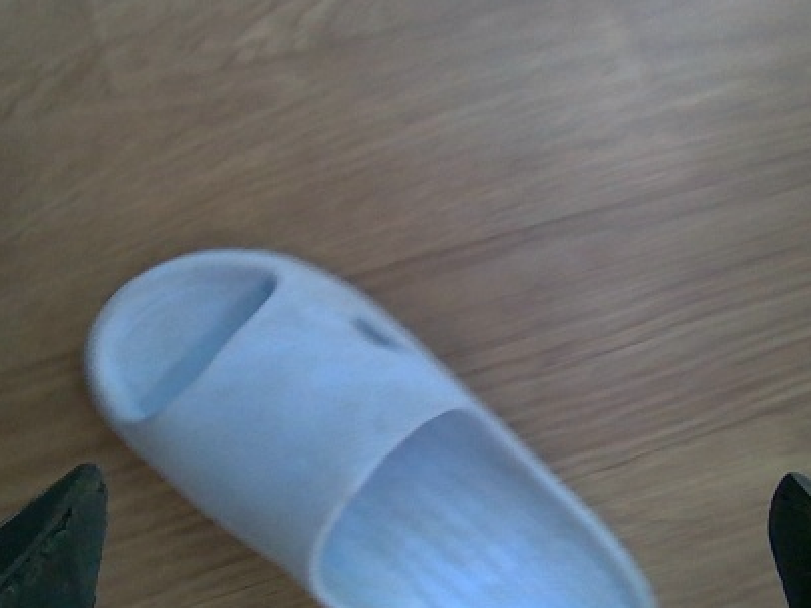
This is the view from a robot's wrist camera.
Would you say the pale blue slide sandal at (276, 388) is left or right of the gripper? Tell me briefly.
left
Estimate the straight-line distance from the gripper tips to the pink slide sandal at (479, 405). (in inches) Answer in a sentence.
The camera can't see the pink slide sandal from here.
